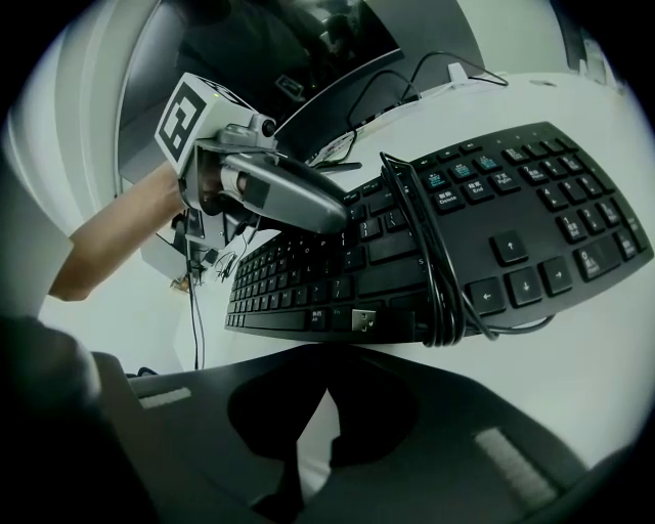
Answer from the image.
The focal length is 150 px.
The surface at <279, 356> is at a depth of 3.2 in.
Relative to the camera, the surface at <280, 191> sits at a depth of 3.8 in.
The surface at <248, 128> sits 3.9 in from the camera.
The camera sees the surface at <461, 294> at a depth of 2.5 in.
Looking through the camera, the surface at <369, 297> is about 3.5 in away.
Judging by eye, the surface at <356, 121> is 11.3 in from the camera.
